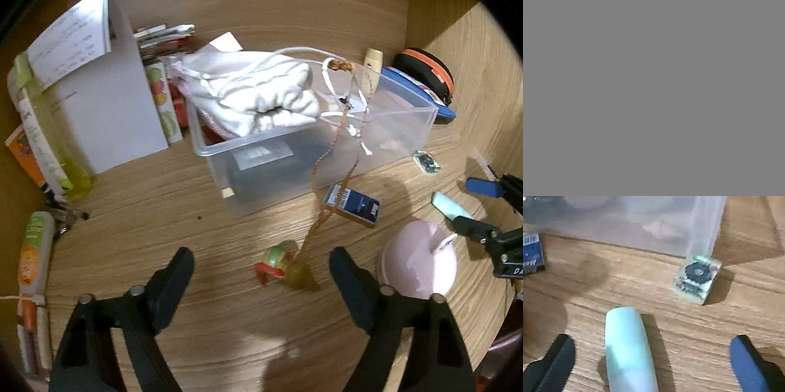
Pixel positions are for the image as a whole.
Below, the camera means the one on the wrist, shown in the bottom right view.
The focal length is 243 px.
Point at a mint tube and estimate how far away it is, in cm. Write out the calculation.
Location: (631, 371)
Edges: (606, 371), (654, 364)
Size in the image = sqrt((654 - 606)**2 + (371 - 364)**2) = 49 px
Real size ~ 2.5 cm
Depth = focal length * real size / size in the image = 243 * 2.5 / 49 = 12.4 cm
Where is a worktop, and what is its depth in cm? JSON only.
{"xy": [772, 314], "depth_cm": 16.2}
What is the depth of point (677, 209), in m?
0.161
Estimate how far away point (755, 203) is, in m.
0.279
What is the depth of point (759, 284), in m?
0.183
